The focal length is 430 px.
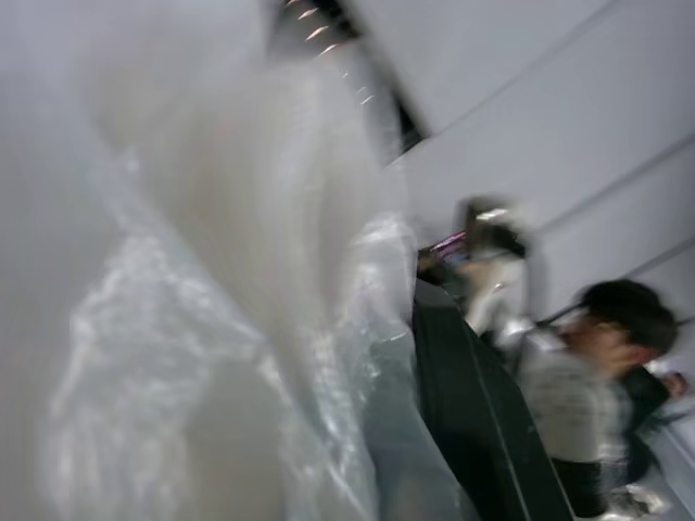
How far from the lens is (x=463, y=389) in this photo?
6.4 centimetres

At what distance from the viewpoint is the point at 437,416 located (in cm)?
6.3

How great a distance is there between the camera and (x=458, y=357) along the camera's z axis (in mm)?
69

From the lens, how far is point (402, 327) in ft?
0.260

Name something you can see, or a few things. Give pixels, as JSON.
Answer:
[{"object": "person", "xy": [592, 402]}]

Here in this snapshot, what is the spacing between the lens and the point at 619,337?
911mm

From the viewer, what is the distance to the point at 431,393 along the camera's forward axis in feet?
0.213
